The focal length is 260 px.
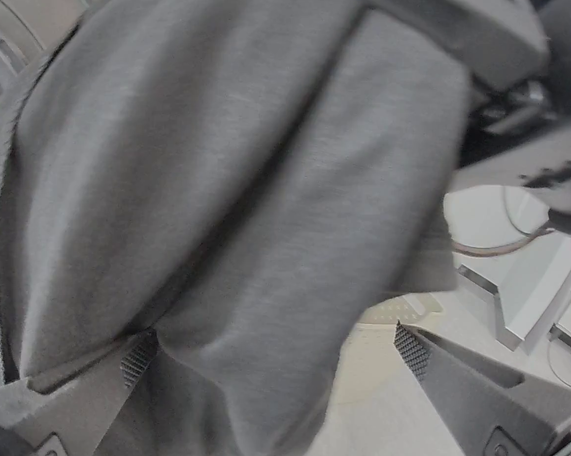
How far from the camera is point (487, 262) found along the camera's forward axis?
1997mm

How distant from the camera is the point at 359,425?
1.888 feet

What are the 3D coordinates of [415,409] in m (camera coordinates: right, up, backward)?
(0.404, -0.570, -0.663)

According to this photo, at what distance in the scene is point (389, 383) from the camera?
73.7 centimetres

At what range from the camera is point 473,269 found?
2.072 meters

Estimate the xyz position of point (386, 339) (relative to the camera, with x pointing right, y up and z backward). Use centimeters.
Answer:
(20.7, -22.9, -49.0)

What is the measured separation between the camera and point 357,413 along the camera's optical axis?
60.8 cm

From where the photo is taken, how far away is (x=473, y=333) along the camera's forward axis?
123.6cm

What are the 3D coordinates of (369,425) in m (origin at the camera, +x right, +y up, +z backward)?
(0.228, -0.532, -0.579)

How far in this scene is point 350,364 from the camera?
1.660 feet

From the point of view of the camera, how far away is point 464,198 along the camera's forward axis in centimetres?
196.9

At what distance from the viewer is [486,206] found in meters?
1.886
